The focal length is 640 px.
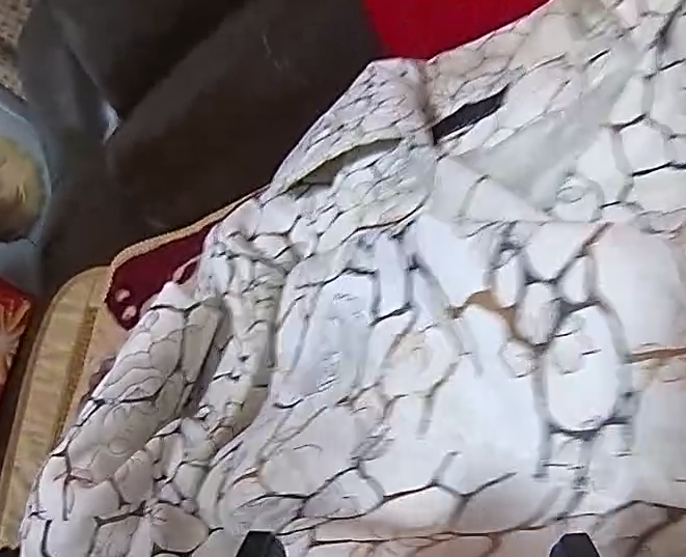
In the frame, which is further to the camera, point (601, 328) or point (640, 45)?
point (640, 45)

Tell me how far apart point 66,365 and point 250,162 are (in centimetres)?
25.1

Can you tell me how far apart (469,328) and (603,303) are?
5.0 centimetres

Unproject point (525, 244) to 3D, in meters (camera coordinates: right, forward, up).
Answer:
(0.062, 0.214, 0.013)

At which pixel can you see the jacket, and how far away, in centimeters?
(659,371), 16.4 centimeters

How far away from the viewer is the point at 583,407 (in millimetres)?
177

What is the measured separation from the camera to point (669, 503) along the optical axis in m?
0.144

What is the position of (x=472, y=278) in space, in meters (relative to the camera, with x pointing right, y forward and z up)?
(0.046, 0.224, 0.000)

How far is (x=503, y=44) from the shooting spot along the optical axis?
0.357 metres

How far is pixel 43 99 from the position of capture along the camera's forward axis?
81.4 centimetres

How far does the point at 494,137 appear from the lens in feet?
1.004

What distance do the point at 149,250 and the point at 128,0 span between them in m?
0.246

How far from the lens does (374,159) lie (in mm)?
352

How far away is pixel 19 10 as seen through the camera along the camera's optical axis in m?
0.881

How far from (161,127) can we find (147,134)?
0.030 meters

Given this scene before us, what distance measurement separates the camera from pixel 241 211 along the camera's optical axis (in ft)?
1.385

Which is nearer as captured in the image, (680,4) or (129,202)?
(680,4)

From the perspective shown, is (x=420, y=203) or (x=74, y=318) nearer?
(x=420, y=203)
